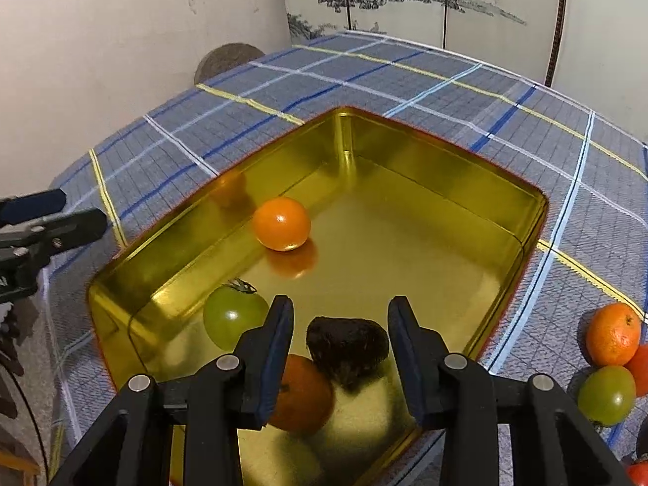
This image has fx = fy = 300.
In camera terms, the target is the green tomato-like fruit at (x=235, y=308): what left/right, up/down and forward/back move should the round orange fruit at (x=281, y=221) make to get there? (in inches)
0.7 inches left; 1.7 inches down; 1.6 inches back
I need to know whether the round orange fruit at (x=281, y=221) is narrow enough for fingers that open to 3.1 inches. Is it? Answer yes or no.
Yes
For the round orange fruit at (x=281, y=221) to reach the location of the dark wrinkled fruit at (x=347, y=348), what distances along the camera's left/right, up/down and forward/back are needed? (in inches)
1.5 inches right; 2.1 inches down; 2.4 inches back
